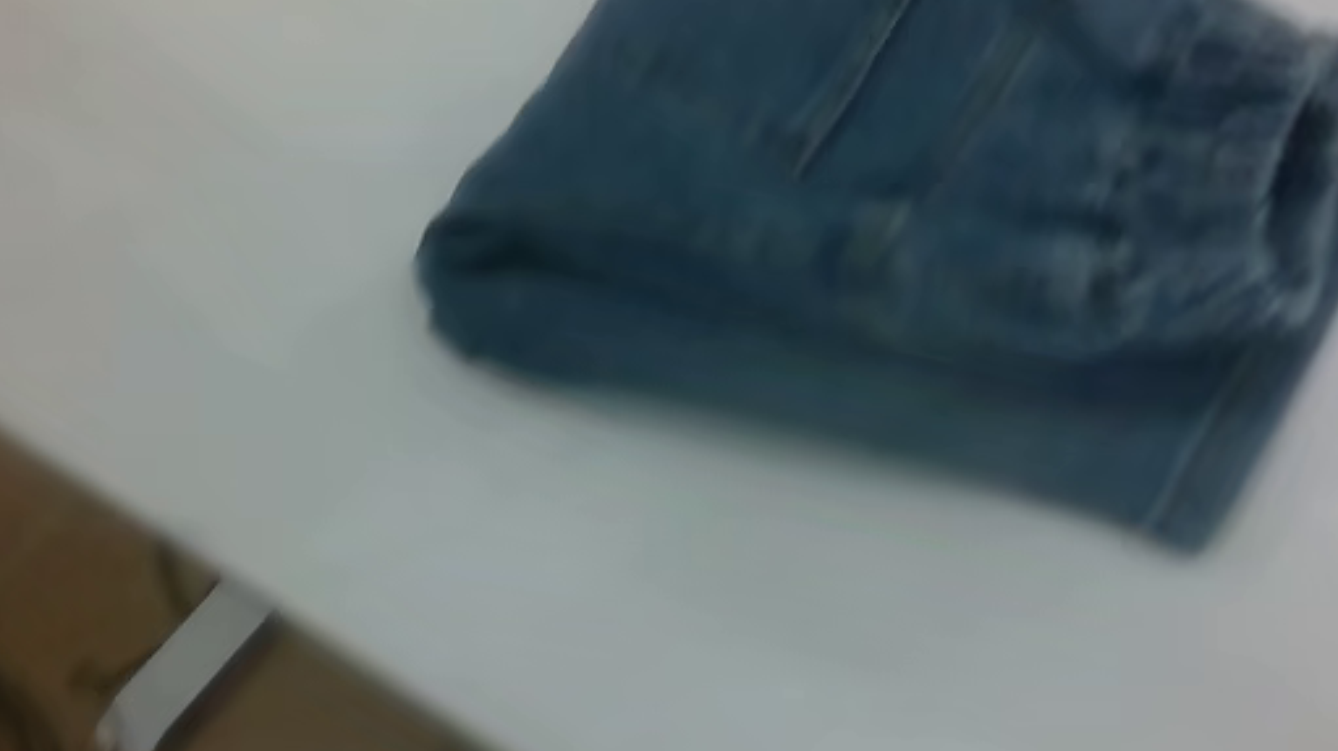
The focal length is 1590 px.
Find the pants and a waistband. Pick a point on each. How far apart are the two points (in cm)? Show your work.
Pants: pixel (933, 163), depth: about 50.3 cm
Waistband: pixel (1247, 139), depth: about 44.9 cm
Difference in the image plane: about 7.6 cm
Depth difference = 50.3 - 44.9 = 5.4 cm
Total distance = sqrt(difference in the image plane^2 + depth difference^2) = sqrt(7.6^2 + 5.4^2) = 9.3 cm
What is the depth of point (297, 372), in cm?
52.2
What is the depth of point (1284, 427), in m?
0.463
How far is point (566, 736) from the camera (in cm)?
44.5
